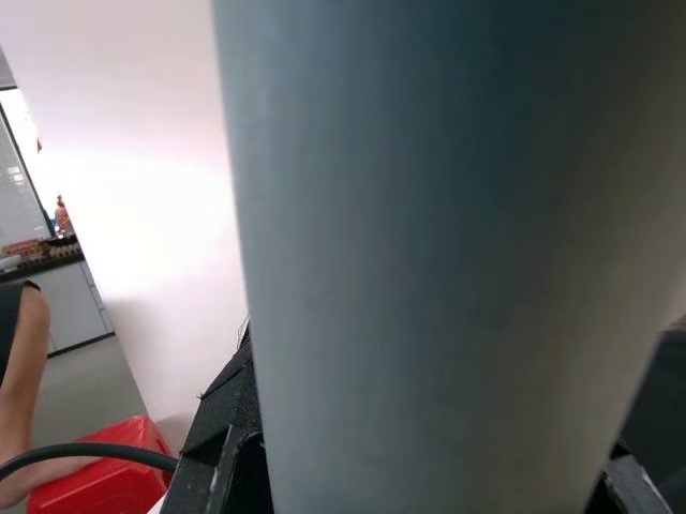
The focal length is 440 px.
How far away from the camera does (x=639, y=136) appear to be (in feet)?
0.146

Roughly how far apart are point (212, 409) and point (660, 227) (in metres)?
0.068

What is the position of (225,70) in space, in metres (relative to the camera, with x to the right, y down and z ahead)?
(-0.014, -0.022, 0.053)

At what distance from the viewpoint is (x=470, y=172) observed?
4.5cm

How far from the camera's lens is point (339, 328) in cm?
5.4

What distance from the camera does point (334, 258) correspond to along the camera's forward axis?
5.2cm

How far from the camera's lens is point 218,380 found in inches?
3.22

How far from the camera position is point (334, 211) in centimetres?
5.0

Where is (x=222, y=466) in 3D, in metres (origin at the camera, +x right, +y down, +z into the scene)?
(-0.017, 0.031, 0.062)

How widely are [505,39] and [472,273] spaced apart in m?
0.024

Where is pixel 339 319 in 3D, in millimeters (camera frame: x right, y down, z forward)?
(-1, 8, 54)

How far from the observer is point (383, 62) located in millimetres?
45

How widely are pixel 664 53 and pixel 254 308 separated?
5.6 cm

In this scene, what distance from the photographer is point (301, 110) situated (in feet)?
0.159

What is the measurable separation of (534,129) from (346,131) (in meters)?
0.019

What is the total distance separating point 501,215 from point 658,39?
0.022 m

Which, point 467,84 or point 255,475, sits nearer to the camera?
point 467,84

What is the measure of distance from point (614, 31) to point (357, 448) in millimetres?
57

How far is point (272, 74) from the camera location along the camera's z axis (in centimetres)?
4.9
